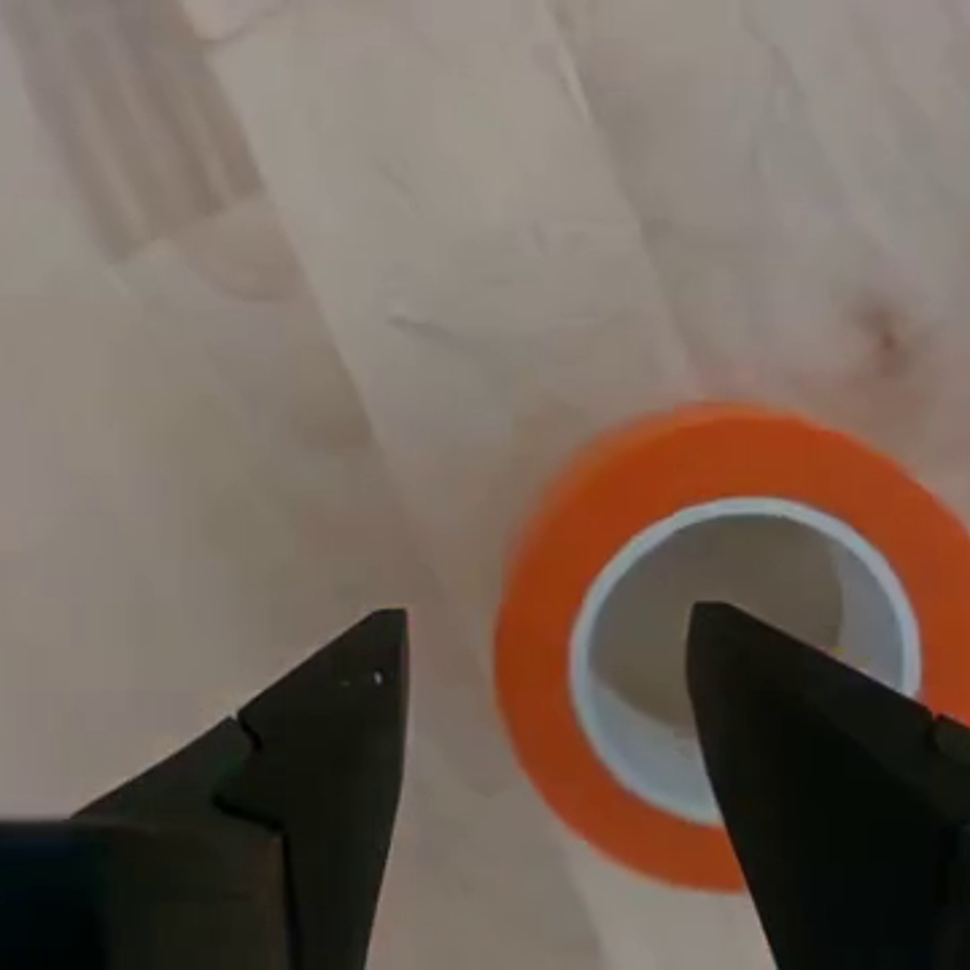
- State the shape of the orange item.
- It is ring-shaped, with a round hole in the middle.
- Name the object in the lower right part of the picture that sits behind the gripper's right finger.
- It is a roll of orange tape.
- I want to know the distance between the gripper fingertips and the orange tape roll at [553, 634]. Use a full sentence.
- The gap from the gripper tips to the orange tape roll at [553, 634] is around 2 mm.
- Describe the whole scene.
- A roll of orange tape with a pale inner core lies on a light wooden surface. Two black gripper fingers reach in from the bottom of the picture, and the right one overlaps the roll. The rest of the surface in view is bare.
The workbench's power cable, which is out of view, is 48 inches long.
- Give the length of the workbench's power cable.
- 48 inches
